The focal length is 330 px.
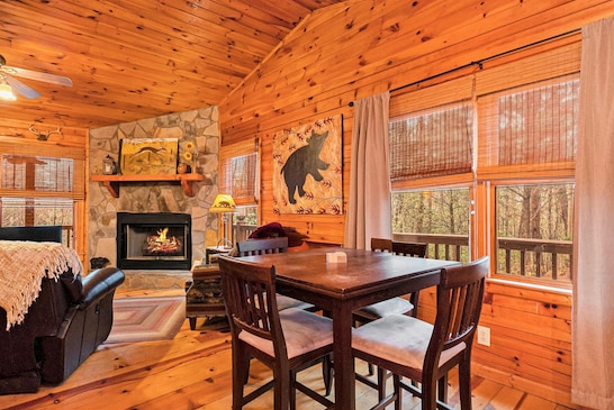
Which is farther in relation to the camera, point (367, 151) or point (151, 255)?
point (151, 255)

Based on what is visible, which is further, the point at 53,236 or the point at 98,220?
the point at 98,220

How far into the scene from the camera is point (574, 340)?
192cm

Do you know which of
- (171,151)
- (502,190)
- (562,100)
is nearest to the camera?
(562,100)

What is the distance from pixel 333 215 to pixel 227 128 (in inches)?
101

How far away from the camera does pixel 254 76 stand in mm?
4698

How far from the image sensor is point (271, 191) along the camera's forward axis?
4470 millimetres

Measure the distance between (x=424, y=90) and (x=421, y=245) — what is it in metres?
1.31

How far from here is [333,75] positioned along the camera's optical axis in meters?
3.54

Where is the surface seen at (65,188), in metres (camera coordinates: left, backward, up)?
(3.82, -5.39, 0.28)

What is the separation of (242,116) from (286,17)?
157 centimetres

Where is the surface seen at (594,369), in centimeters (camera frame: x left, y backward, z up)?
(-159, -184, -91)

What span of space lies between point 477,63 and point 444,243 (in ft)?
5.81

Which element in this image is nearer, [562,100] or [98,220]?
[562,100]

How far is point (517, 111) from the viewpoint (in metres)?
2.22

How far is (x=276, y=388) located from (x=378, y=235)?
173cm

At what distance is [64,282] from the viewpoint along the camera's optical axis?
2233mm

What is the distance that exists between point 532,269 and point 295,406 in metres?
2.43

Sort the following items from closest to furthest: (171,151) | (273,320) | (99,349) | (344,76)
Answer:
1. (273,320)
2. (99,349)
3. (344,76)
4. (171,151)

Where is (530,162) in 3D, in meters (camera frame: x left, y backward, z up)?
(-1.48, -2.16, 0.28)

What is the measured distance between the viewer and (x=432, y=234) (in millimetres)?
3355

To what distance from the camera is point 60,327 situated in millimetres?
2247

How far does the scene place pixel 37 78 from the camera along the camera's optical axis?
278cm
